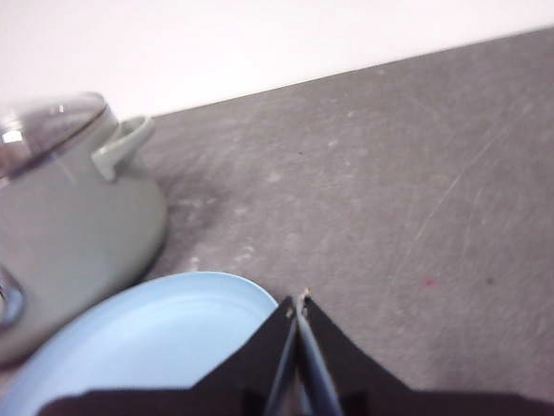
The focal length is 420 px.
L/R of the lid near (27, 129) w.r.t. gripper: Left
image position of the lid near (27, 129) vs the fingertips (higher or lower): Higher
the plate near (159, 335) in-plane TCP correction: Left: 101 millimetres, down: 116 millimetres
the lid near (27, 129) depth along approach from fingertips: 316 millimetres
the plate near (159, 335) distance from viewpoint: 313 millimetres
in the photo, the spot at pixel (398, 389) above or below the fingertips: Below
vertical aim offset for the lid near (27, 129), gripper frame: Up: 7 millimetres
